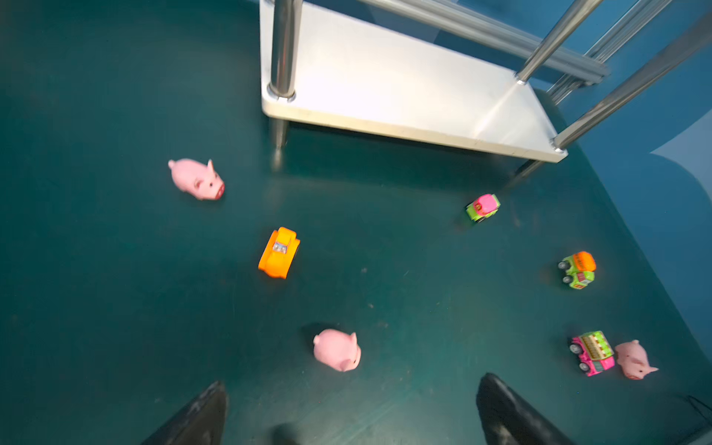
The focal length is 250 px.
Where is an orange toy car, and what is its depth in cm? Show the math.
Location: (275, 261)
Opposite edges: (266, 247), (293, 258)
Size in the image = √((293 - 266)² + (258 - 247)²) = 29 px
Actual size ≈ 2.8 cm
Distance from the camera = focal length · actual size / size in the image = 250 · 2.8 / 29 = 24.1 cm
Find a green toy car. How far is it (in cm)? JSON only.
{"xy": [577, 264], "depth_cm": 38.8}
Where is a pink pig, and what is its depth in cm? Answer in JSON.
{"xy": [196, 178], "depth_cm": 24.3}
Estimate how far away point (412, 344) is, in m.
0.277
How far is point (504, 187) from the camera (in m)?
0.444
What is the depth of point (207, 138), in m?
0.290
